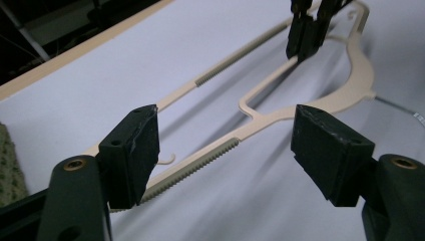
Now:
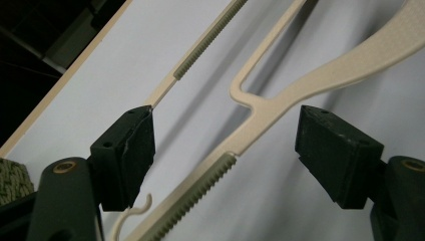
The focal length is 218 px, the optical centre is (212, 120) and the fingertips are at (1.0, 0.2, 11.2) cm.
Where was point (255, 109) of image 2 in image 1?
[254, 117]
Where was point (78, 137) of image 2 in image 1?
[74, 114]
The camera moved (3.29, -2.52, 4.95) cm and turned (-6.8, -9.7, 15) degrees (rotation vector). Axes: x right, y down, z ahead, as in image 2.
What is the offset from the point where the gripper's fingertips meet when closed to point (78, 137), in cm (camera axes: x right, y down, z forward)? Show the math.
In image 1: (74, 114)
Lens distortion: small
Without the rotation = (74, 114) rotated by (6.8, 9.7, -15) degrees = (120, 118)
Parallax in x = 120 - 78 = 42 px
Pixels from centre = 120 - 212 = -92 px
Depth = (focal length × move right - pixels from centre × move ahead) / parallax = (218 × 3.29 - (-92) × 4.95) / 42 = (717.22 - (-455.4)) / 42 = 1172.62 / 42 = 27.9 cm
Right of the camera ≈ -17.3 cm
Down from the camera ≈ 2.1 cm
Offset = (right, down, depth) - fingertips = (-17.3, 2.1, 27.9) - (1.0, 0.2, 11.2) = (-18.3, 1.9, 16.7) cm
Between the fingers? no
